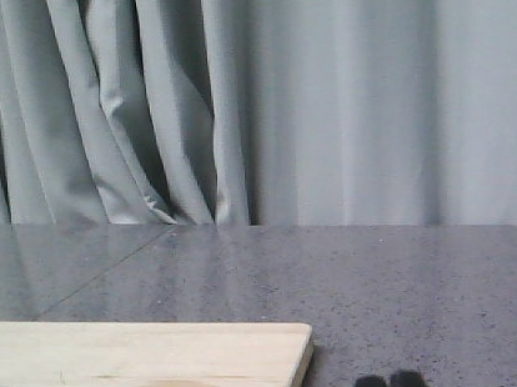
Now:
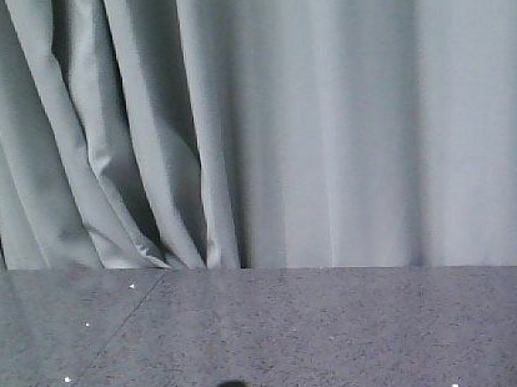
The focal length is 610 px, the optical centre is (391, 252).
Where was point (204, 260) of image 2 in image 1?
[213, 215]
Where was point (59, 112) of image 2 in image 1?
[74, 51]
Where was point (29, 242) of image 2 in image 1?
[35, 194]
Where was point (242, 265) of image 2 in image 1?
[252, 222]
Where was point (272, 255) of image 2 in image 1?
[284, 214]
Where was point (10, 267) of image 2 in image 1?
[15, 221]
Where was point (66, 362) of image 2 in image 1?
[61, 283]
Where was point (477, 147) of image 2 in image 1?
[497, 95]
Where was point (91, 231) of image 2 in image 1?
[100, 185]
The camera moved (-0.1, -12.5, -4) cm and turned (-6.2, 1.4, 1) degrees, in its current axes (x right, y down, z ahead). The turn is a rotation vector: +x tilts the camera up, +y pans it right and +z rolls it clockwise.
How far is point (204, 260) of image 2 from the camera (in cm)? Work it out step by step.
In image 1: (213, 215)
Lens distortion: small
Corrected for the turn = (213, 215) rotated by (6.2, -1.4, -1) degrees = (193, 151)
Parallax in y = 151 - 260 = -109 px
Pixels from centre = 151 - 252 = -101 px
Depth = (focal length * move down - pixels from centre * move ahead) / parallax = (610 * (-12.5) - (-101) * (-4)) / (-109) = (-7625 - 404) / (-109) = -8029 / (-109) = 73.7 cm
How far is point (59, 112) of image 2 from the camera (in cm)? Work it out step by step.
In image 1: (74, 51)
Lens distortion: small
Corrected for the turn = (74, 51) rotated by (6.2, -1.4, -1) degrees = (36, -22)
Parallax in y = -22 - 112 = -134 px
Pixels from centre = -22 - 252 = -274 px
Depth = (focal length * move down - pixels from centre * move ahead) / parallax = (610 * (-12.5) - (-274) * (-4)) / (-134) = (-7625 - 1096) / (-134) = -8721 / (-134) = 65.1 cm
